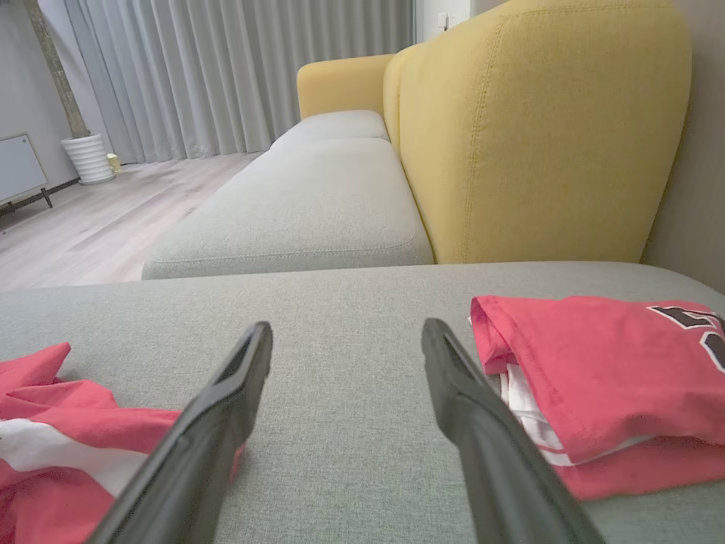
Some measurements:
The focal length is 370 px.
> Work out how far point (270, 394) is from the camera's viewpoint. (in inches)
11.4 in
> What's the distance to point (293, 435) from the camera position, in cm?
25.7 cm
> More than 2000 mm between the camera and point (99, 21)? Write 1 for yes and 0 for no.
1
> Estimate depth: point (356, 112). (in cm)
250.1 cm
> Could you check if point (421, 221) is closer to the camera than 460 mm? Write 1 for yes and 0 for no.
0
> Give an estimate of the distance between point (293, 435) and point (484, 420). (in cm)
21.5 cm
